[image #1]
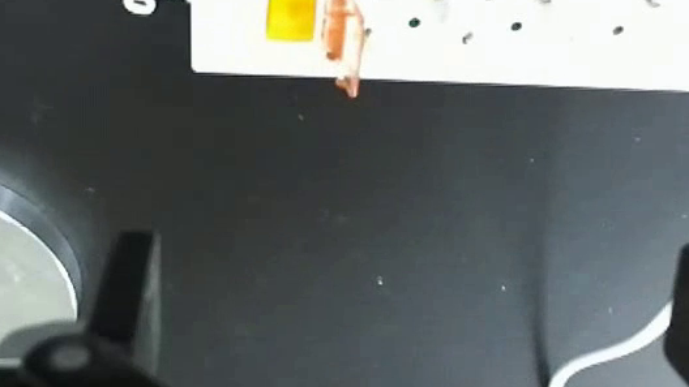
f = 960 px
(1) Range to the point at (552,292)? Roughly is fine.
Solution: roughly 0.53 m
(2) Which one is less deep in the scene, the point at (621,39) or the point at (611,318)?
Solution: the point at (621,39)
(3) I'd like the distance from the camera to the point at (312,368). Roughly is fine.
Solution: roughly 0.55 m
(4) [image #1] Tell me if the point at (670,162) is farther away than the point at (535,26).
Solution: yes
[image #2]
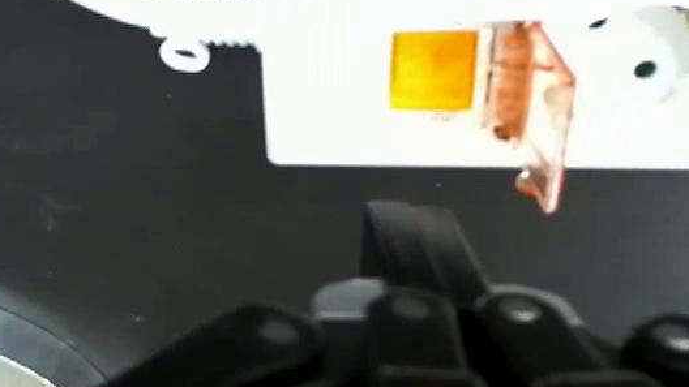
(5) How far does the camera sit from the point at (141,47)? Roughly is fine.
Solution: roughly 0.26 m
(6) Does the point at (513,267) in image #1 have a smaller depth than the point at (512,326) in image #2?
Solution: no
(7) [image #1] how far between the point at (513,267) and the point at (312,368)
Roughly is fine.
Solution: roughly 0.13 m
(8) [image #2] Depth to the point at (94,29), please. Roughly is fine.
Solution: roughly 0.26 m
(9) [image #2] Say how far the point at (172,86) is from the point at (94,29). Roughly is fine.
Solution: roughly 0.03 m
